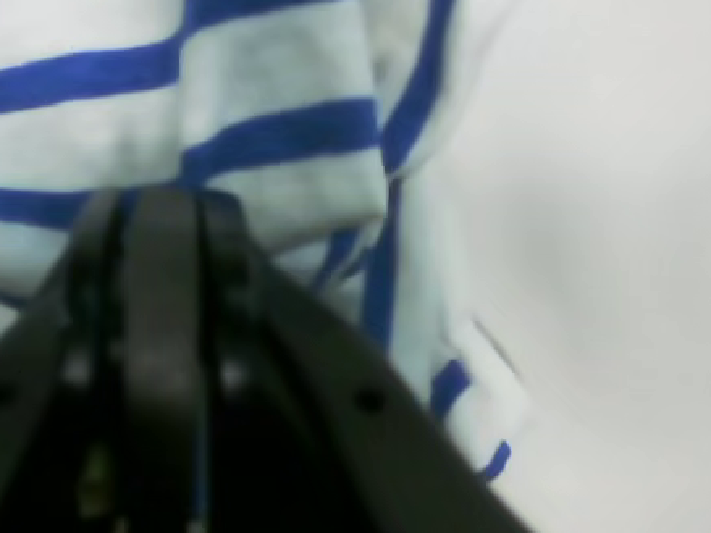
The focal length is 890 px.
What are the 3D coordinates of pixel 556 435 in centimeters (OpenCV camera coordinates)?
(4.3, 3.8, 20.5)

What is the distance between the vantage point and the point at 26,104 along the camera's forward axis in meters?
0.165

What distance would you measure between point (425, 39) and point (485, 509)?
0.122m

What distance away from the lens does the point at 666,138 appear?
19.7 centimetres

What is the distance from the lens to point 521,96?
19.0cm

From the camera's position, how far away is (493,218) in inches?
7.60

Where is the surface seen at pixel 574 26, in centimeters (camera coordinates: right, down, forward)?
(4.1, -4.6, 19.0)

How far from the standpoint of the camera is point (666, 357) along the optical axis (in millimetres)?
206

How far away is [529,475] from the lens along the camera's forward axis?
20.5 centimetres

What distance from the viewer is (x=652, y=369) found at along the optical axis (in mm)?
206

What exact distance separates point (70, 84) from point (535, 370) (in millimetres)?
114

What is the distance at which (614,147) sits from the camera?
19.6cm

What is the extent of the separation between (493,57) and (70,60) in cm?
8.3

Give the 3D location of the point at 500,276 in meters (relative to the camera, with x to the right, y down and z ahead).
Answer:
(0.029, 0.003, 0.195)

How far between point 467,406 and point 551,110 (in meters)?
0.062

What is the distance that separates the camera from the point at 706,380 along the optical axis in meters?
0.208
